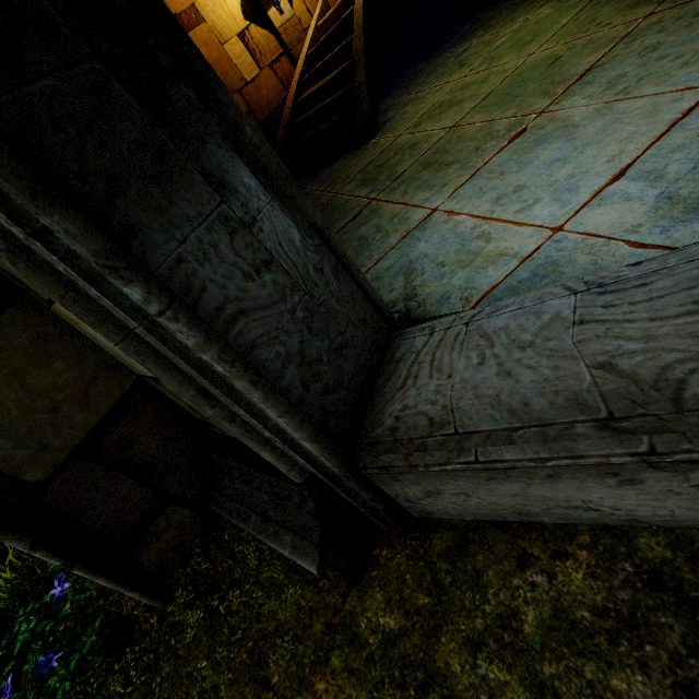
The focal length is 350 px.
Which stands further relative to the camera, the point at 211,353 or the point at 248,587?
the point at 248,587

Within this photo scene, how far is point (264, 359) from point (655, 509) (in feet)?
4.09

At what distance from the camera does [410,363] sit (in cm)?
146

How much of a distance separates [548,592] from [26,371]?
6.96 ft

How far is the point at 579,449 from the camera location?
921 millimetres

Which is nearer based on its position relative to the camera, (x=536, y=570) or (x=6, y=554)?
(x=536, y=570)

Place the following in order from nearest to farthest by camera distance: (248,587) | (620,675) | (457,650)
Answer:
1. (620,675)
2. (457,650)
3. (248,587)

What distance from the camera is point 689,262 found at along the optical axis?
3.44ft

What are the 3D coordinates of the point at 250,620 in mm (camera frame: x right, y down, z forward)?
(-439, 1207, 1554)

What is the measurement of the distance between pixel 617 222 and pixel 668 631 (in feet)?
5.18

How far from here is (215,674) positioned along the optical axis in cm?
145

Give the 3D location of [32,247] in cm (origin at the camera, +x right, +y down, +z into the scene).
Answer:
(-71, -23, 79)

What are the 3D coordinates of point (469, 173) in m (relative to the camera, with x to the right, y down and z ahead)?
(0.96, -1.42, 2.81)

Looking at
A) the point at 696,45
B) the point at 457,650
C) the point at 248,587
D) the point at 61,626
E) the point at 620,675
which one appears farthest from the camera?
the point at 696,45

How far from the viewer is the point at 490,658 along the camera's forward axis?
114cm

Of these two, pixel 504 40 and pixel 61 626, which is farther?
pixel 504 40

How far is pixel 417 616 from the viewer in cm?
132

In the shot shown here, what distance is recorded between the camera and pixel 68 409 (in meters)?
1.51

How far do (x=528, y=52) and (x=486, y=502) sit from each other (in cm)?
471

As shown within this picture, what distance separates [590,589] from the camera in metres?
1.12

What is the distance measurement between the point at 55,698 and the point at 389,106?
762 cm

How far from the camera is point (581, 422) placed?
3.10 ft

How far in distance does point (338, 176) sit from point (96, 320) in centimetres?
489
